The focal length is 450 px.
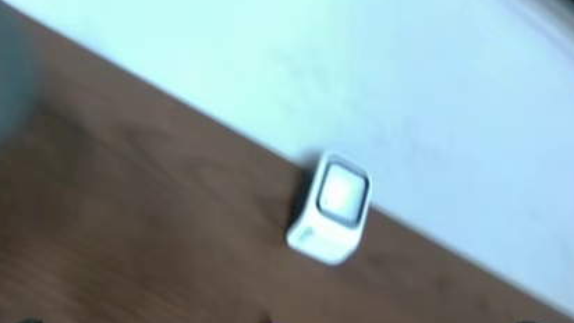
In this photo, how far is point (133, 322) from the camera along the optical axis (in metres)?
0.44

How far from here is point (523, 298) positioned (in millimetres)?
821

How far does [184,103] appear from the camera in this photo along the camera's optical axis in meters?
0.65

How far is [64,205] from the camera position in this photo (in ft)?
1.55

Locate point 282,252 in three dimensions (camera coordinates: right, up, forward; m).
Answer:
(-0.007, -0.120, 0.587)

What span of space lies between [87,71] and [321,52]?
0.987ft

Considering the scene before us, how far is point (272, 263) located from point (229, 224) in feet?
0.24

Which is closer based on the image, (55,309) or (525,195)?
(55,309)

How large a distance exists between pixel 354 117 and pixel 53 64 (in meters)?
0.39

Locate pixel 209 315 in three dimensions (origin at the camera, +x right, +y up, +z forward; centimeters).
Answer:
(-8.5, -17.0, 48.8)

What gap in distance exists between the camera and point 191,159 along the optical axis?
1.955ft

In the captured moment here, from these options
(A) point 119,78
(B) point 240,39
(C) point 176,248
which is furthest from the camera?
(A) point 119,78

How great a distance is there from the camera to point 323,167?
598 millimetres

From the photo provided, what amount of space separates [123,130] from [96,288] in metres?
0.21

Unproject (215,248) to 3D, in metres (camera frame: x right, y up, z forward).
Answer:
(-0.086, -0.105, 0.538)

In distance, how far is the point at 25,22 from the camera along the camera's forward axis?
579mm

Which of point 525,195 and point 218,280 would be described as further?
point 525,195

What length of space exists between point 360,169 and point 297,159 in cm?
10.6

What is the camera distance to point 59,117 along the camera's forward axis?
1.734 ft

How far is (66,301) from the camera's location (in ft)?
1.38

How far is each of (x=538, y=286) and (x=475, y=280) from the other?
0.472 feet

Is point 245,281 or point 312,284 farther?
point 312,284

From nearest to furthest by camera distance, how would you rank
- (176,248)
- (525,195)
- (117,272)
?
(117,272) < (176,248) < (525,195)
